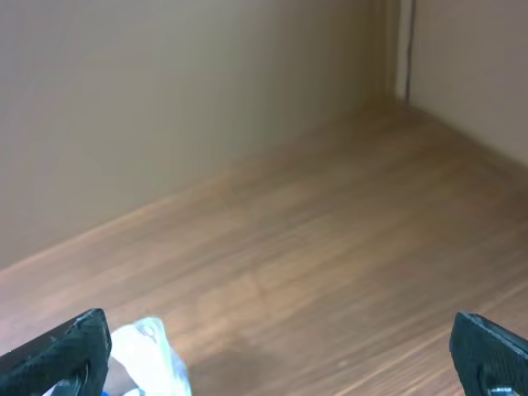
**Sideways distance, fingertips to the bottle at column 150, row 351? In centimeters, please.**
left 15 cm

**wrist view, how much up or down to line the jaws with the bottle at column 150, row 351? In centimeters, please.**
down 24 cm

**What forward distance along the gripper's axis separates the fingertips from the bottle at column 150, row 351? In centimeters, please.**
20 cm

